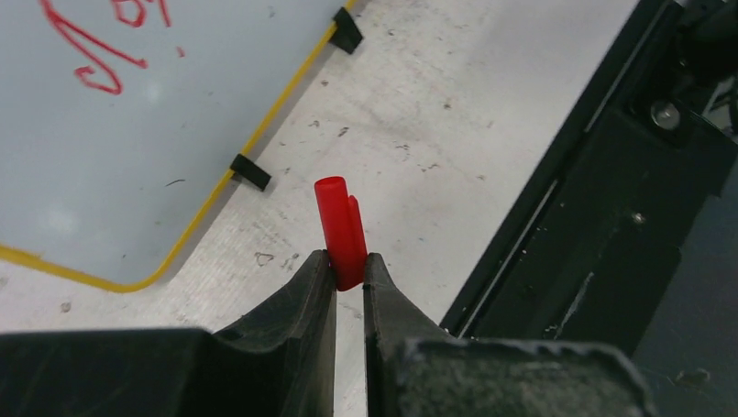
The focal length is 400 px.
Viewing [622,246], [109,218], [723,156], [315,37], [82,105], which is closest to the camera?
[82,105]

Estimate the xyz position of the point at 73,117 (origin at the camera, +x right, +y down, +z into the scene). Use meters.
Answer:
(-0.155, -0.048, 0.204)

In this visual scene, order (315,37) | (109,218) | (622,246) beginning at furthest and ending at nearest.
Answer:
(622,246), (315,37), (109,218)

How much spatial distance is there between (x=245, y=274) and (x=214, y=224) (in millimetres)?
45

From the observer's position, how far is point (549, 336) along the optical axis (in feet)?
1.101

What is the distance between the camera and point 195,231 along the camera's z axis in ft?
0.985

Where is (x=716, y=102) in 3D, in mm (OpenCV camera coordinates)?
(355, -108, 408)

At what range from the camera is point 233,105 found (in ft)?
0.893

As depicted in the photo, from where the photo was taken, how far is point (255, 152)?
0.317m

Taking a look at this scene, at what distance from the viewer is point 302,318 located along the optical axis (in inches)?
3.28

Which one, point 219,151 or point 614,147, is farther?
point 614,147

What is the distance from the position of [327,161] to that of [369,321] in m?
0.253

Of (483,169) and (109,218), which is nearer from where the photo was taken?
(109,218)

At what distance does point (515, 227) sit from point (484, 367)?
33.9 centimetres

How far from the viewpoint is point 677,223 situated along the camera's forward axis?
1.224ft

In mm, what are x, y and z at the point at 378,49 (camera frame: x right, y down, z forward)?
(8, -139, 349)

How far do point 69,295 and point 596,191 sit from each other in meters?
0.441

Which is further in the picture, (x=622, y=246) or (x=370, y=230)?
(x=622, y=246)

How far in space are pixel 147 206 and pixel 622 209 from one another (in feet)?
1.287

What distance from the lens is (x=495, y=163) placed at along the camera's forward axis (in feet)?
1.156

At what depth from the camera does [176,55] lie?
0.232 meters

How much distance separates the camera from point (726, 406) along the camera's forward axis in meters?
0.354

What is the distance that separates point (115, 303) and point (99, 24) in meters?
0.190
